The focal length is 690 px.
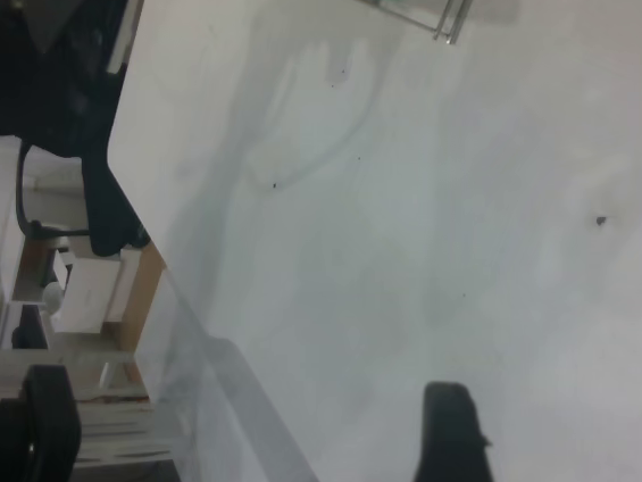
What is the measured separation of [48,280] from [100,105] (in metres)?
1.576

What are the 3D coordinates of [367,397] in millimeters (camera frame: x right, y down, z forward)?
(28, 94, 411)

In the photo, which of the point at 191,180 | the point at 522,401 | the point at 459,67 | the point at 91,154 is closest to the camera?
the point at 522,401

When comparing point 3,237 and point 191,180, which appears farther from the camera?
point 3,237

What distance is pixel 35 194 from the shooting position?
3.054m

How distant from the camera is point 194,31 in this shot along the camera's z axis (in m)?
0.678

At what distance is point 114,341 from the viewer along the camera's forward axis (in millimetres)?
3036

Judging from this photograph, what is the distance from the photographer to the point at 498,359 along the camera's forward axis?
333mm

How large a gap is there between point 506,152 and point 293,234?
19.3 centimetres

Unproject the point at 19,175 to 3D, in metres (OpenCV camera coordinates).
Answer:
(-1.242, -0.269, 2.904)

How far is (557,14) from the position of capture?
32.6 cm

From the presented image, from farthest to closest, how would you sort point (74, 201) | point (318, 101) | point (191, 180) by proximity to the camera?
point (74, 201) → point (191, 180) → point (318, 101)

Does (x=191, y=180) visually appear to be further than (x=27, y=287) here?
No

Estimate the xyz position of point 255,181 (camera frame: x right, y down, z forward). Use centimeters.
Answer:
(-5.2, -4.8, 55.2)

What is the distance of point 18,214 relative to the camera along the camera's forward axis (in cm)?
288.8

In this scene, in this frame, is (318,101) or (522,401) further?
(318,101)

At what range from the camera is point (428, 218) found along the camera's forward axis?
1.257 ft

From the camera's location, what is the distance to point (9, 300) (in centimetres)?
313.7

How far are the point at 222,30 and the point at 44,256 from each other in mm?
2777

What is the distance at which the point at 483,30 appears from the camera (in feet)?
1.195

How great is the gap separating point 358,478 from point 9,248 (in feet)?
10.060

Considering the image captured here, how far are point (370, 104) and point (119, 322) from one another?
109.90 inches

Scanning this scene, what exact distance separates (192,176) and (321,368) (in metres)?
0.275
